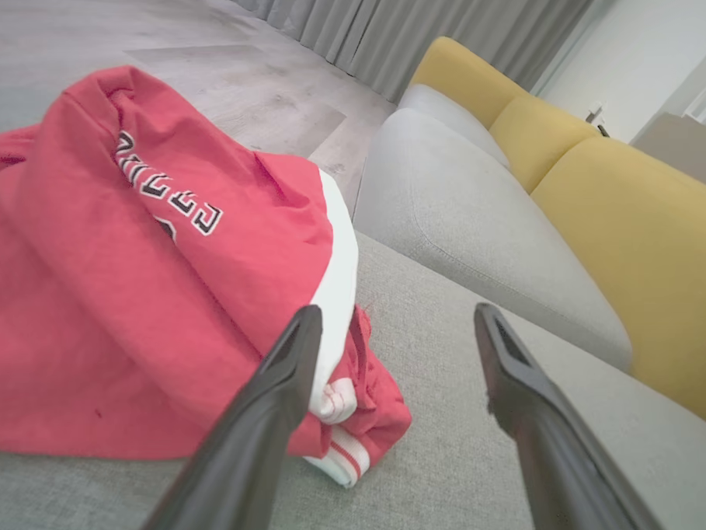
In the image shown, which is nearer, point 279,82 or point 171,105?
point 171,105

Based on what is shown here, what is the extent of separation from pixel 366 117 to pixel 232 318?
8.250 ft

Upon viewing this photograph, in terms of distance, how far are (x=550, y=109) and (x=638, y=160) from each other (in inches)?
36.90

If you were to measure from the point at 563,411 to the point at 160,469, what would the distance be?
15.6cm

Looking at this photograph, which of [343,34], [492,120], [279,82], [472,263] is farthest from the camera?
[343,34]

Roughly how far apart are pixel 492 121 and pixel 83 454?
284.4cm

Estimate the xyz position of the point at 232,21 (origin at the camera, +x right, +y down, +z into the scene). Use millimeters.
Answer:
(-782, -1598, 2635)

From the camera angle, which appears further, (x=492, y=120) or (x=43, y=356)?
(x=492, y=120)

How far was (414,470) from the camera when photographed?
19.8 centimetres

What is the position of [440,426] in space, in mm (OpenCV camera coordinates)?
(55, 102, 229)

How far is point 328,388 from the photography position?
0.154 m

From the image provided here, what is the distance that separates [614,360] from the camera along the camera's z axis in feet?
2.247

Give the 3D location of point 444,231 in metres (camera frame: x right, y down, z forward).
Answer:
(0.154, -0.056, 0.627)

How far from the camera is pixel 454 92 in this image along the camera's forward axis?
258.2 centimetres

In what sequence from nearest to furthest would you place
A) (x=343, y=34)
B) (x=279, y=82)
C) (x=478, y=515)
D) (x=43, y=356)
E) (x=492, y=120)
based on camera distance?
(x=43, y=356), (x=478, y=515), (x=279, y=82), (x=492, y=120), (x=343, y=34)

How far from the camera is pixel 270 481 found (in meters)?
0.069

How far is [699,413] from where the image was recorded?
62.6cm

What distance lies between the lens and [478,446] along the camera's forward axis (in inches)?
9.04

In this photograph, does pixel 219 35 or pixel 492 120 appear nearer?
pixel 219 35

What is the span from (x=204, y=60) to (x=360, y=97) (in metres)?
1.376

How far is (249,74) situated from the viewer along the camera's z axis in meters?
1.957

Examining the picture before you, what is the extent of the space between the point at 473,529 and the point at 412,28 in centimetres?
365.4

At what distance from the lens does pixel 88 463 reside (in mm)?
146
